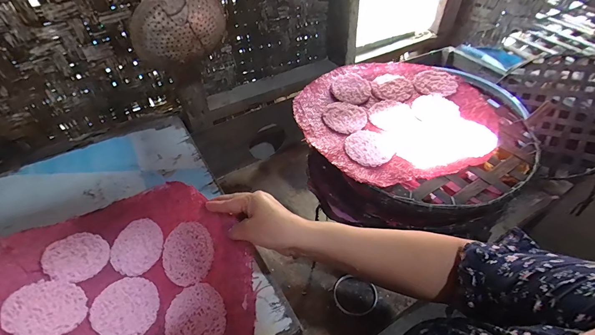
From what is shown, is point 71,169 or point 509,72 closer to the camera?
point 71,169

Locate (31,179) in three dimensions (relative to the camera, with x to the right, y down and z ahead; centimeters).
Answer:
(-48.6, 2.3, 56.9)

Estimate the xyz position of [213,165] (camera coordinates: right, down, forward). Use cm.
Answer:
(-23.4, -0.6, 87.0)

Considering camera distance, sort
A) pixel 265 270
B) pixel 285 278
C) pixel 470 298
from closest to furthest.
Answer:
pixel 470 298 → pixel 265 270 → pixel 285 278

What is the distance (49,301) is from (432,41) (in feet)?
4.463

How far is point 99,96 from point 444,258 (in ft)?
2.755

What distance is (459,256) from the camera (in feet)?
1.112

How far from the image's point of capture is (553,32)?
3.552ft

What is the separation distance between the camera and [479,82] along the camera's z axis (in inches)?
36.62

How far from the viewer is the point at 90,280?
1.357 ft

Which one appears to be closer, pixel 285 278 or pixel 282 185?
pixel 285 278

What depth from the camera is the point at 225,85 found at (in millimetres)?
951

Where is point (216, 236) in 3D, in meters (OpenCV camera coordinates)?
(-0.106, 0.091, 0.410)

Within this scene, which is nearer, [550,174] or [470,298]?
[470,298]

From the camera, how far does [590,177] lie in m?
0.782

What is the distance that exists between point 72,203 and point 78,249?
137 millimetres

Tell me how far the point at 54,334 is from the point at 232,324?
191 millimetres

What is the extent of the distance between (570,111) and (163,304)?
3.229ft

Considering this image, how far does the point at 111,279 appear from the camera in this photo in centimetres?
42.1

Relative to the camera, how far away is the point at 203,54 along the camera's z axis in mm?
668

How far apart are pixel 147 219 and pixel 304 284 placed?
363mm

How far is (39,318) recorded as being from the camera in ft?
1.143

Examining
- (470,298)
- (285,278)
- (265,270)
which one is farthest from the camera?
(285,278)
